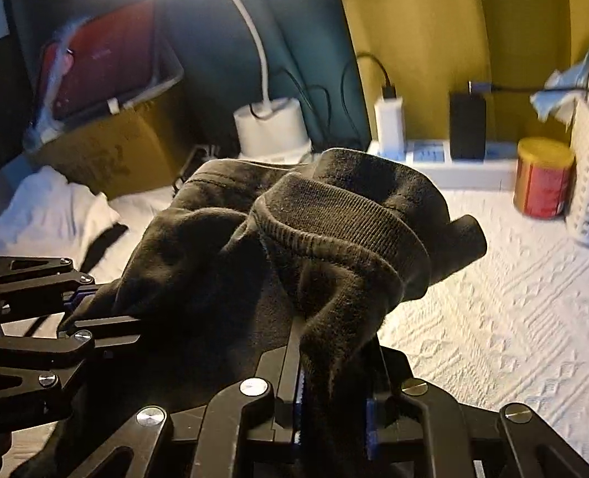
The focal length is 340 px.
Compared to pixel [52, 270], how much farther from the lens is the lit white desk lamp seen at [272, 130]?
1. 51.7 centimeters
2. 100.4 centimeters
3. 26.6 centimeters
4. 13.7 centimeters

3

What depth would a depth sensor at the camera report for the white textured table seen at [583, 341]?
1. 3.7 centimeters
2. 7.5 centimeters
3. 15.3 centimeters
4. 31.2 centimeters

3

At what distance from the camera does pixel [216, 170] appear?
1. 17.8 centimeters
2. 11.4 centimeters

1

Can you tell how much farther the camera is from pixel [127, 369] than from pixel [203, 426]?
1. 3.0 centimeters
2. 0.6 centimeters
3. 1.4 centimeters
4. 6.5 centimeters

4

How far off is pixel [153, 337] from whoever took this picture?
1. 13.9 centimeters
2. 26.5 centimeters

1

What depth does the camera see pixel [381, 42] at?
1. 14.2 centimeters
2. 21.0 centimeters
3. 9.6 centimeters
4. 31.1 centimeters

4

